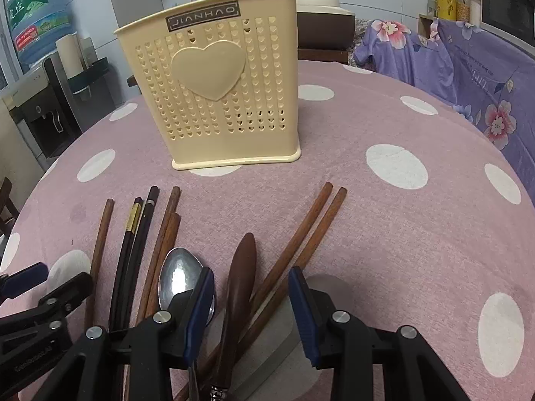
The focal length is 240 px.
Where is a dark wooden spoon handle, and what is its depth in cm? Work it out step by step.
Location: (241, 277)
Edges: (225, 309), (249, 313)
Apparent size = √((249 - 225)² + (313 - 309)²) = 24 px
Real size ≈ 1.3 cm
Depth = focal length × real size / apparent size = 240 × 1.3 / 24 = 13.0 cm
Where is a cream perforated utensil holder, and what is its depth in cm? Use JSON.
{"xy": [214, 65], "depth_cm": 14.8}
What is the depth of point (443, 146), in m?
0.208
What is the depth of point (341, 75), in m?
0.373
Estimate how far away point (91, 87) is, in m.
0.668
